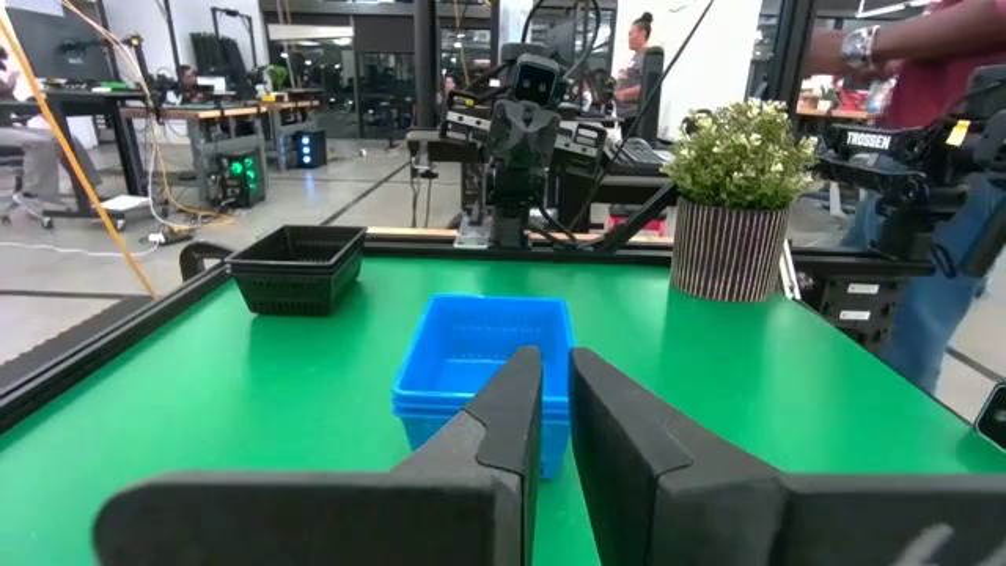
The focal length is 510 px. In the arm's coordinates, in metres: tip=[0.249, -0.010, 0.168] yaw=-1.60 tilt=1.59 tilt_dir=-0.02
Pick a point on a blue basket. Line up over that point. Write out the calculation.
Blue basket: pixel (478, 354)
Where the gripper would land: below the picture
Offset right in the picture ~ -0.034 m
Offset up in the picture ~ 0.302 m
Picture right, in the arm's axes = (cos(yaw), sin(yaw)) = (cos(-1.60), sin(-1.60)) = (-0.029, -1.000)
Picture up, in the arm's axes = (-sin(yaw), cos(yaw)) = (1.000, -0.029)
Move = offset right * picture right + offset up * picture up = -0.034 * (-0.029, -1.000) + 0.302 * (1.000, -0.029) = (0.303, 0.025) m
Goal = tip + move = (0.249, -0.010) + (0.303, 0.025) = (0.552, 0.015) m
Distance to move = sqrt(0.303**2 + 0.025**2) = 0.304 m
Lined up to begin with (within 0.02 m)? 0.304 >= 0.02, so no
